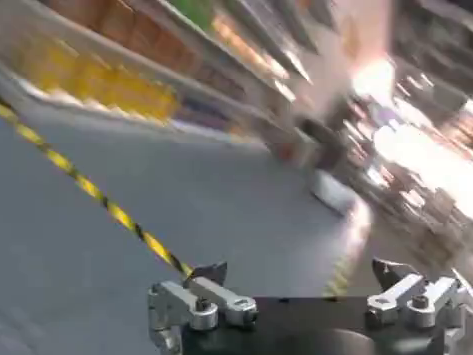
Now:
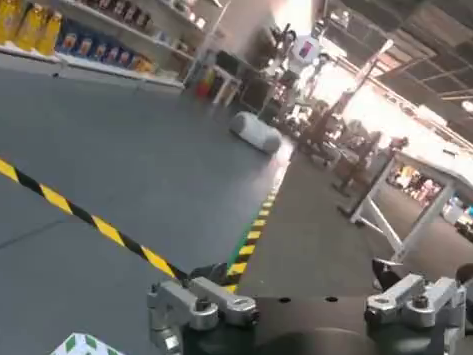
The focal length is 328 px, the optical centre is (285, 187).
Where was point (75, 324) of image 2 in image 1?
out of view
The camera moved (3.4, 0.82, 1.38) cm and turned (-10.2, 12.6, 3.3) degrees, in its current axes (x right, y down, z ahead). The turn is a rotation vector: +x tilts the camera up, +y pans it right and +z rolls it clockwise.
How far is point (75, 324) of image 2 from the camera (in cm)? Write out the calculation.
In image 1: out of view, so can't triangulate
Estimated depth ≈ 65.6 cm
